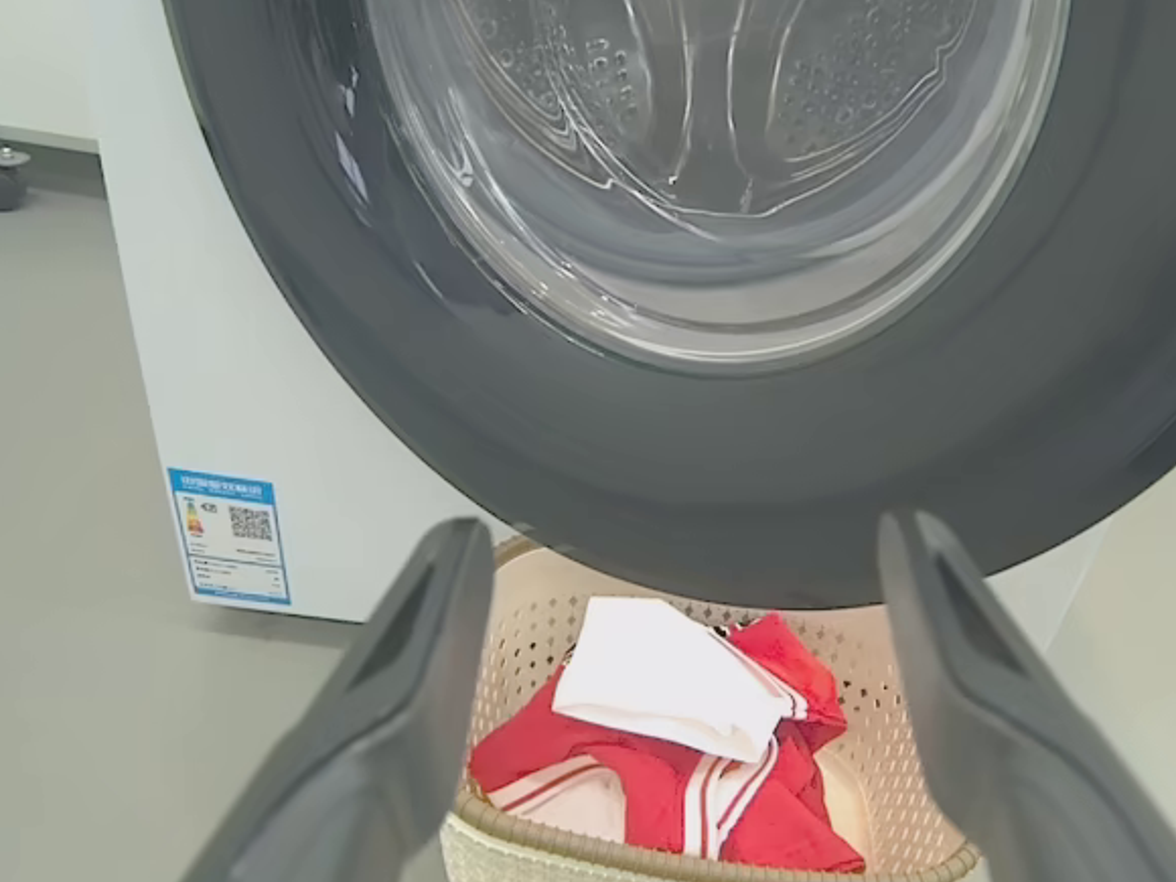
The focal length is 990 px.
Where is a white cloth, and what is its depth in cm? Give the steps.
Location: (655, 680)
Edge pixels: (576, 648), (795, 709)
Size in pixels = sqrt((795 - 576)^2 + (709 - 648)^2) = 227 px
True size ≈ 12.3 cm
Distance from the camera = focal length * true size / size in pixels = 990 * 12.3 / 227 = 53.6 cm
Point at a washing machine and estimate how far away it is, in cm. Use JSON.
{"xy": [755, 37], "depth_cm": 51.0}
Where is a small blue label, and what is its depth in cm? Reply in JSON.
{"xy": [224, 503], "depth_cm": 61.2}
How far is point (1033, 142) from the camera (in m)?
0.324
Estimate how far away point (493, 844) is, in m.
0.427
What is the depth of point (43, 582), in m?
0.607
